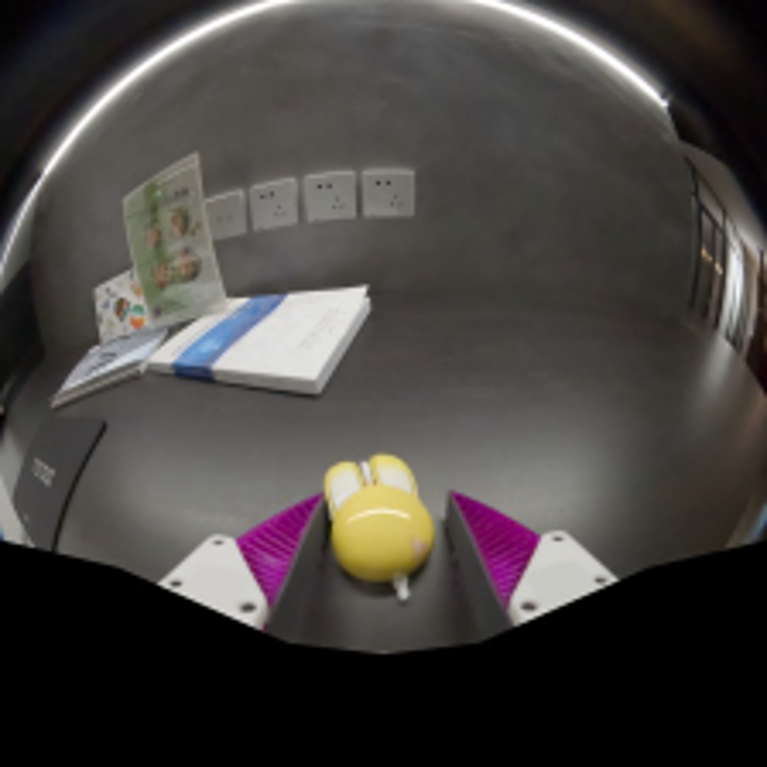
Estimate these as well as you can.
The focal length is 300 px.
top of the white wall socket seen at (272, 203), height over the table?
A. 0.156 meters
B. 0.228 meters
B. 0.228 meters
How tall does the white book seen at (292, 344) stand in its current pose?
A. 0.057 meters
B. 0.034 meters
B. 0.034 meters
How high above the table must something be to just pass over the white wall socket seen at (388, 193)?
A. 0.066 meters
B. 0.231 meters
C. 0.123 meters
B. 0.231 meters
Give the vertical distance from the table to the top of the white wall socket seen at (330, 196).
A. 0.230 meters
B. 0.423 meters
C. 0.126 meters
A. 0.230 meters
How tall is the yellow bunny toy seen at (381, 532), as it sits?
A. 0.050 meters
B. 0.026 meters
A. 0.050 meters
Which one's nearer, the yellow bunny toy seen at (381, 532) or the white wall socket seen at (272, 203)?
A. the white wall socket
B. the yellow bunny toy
B. the yellow bunny toy
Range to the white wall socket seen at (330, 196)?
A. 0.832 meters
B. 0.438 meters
B. 0.438 meters
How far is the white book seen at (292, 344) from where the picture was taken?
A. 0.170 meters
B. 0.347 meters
B. 0.347 meters
